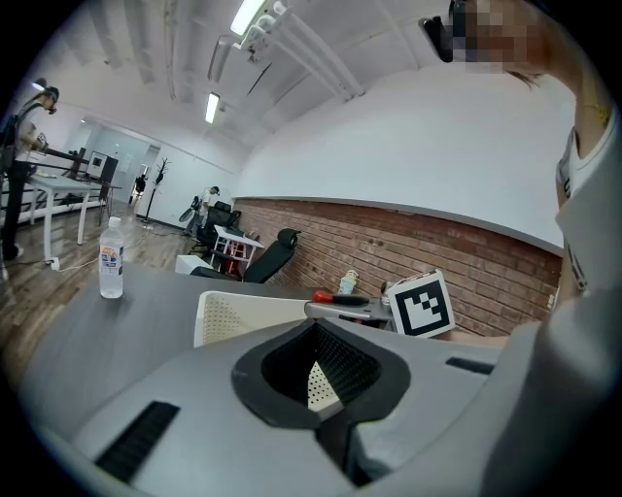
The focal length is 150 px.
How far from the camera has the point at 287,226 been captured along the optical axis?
5.552ft

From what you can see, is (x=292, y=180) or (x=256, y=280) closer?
(x=256, y=280)

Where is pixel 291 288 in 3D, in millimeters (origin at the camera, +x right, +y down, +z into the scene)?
(-119, 248, 830)

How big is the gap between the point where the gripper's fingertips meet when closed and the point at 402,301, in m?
0.096

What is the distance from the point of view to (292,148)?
1903mm

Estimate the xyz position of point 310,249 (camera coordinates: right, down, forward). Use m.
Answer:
(-0.010, 0.034, 1.333)

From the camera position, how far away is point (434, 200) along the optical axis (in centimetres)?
60.4

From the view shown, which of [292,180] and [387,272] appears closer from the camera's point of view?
[387,272]

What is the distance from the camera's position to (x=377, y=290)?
2.761 feet

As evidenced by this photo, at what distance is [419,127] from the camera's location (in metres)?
0.698

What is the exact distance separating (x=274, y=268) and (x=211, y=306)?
819 mm

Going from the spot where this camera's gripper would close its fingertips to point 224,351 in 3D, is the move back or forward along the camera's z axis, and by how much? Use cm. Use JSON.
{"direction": "back", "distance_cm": 5.0}

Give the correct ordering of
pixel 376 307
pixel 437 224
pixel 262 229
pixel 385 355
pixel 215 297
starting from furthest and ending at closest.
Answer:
pixel 262 229 → pixel 437 224 → pixel 215 297 → pixel 376 307 → pixel 385 355

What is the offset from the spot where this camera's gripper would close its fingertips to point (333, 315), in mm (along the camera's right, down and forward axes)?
(22, 40, 74)

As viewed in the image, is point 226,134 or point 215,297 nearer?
point 215,297

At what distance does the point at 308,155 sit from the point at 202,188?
3748mm

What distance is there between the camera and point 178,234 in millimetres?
2980

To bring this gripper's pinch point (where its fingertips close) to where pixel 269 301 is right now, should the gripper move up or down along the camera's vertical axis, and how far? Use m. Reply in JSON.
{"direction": "down", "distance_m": 0.078}

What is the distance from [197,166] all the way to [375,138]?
4592 millimetres

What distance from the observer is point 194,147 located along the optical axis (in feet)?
9.839

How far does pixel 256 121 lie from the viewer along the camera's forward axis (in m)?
2.657

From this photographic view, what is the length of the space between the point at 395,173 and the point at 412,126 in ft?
1.411

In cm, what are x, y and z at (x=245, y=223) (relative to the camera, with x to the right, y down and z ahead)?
(-134.8, -46.0, 282.7)

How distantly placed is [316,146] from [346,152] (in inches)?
21.27

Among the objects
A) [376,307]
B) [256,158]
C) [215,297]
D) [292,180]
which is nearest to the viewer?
[376,307]

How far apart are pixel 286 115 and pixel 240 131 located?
1850 mm

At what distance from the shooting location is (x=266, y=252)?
140.0 centimetres
